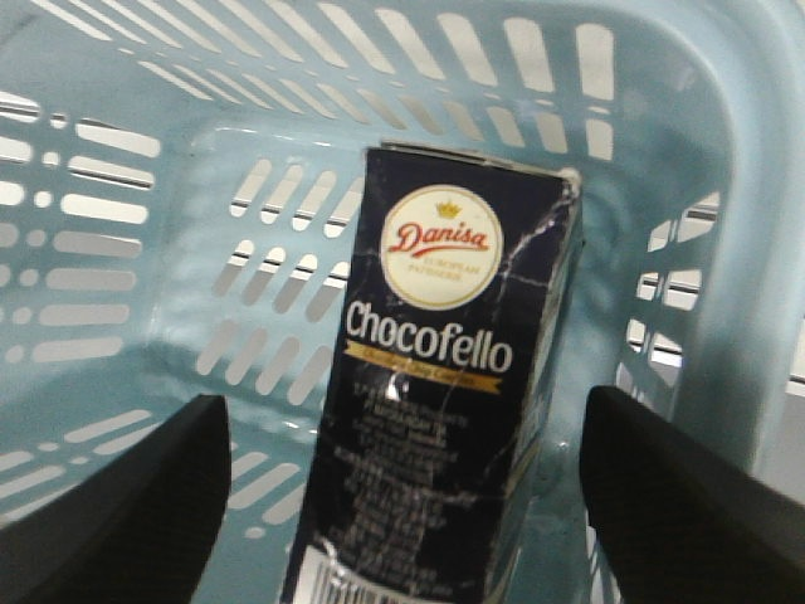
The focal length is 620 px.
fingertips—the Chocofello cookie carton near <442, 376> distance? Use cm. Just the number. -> 2
